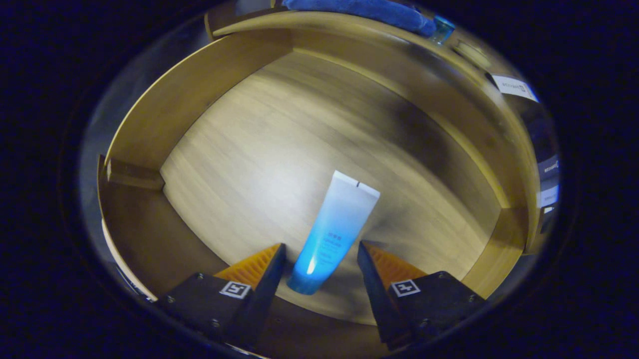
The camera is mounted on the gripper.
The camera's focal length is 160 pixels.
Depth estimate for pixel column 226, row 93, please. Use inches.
It's 7 inches away.
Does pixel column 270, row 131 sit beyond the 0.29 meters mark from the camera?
No
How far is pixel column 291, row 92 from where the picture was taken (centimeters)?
About 17 centimeters.
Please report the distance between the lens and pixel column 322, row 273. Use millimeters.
Somewhere near 129 millimeters.
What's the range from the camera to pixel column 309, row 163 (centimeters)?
17 centimeters from the camera.
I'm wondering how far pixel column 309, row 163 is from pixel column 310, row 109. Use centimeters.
Straight line: 8 centimeters.
